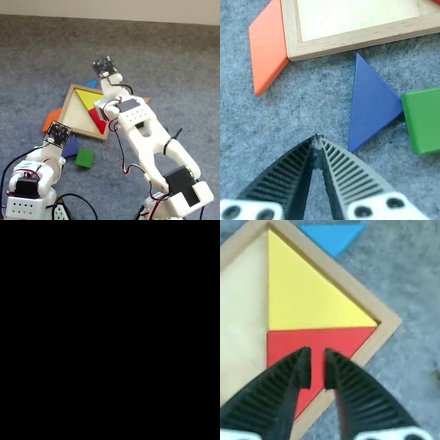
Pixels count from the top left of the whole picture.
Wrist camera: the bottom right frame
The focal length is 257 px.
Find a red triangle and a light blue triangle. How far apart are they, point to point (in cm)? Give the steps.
Red triangle: pixel (280, 343), depth: about 15.8 cm
Light blue triangle: pixel (332, 235), depth: about 17.3 cm
Offset in the image plane: about 7.8 cm
Depth offset = 17.3 - 15.8 = 1.5 cm
Distance = sqrt(offset in the image plane^2 + depth offset^2) = sqrt(7.8^2 + 1.5^2) = 7.9 cm
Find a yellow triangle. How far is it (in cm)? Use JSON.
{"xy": [303, 291], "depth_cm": 16.4}
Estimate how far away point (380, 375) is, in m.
0.166
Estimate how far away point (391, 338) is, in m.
0.170
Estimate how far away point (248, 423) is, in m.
0.078
